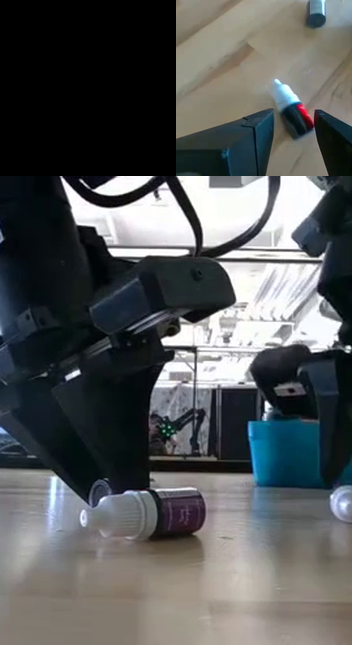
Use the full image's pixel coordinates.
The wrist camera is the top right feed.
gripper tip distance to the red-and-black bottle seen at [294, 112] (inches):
0.7
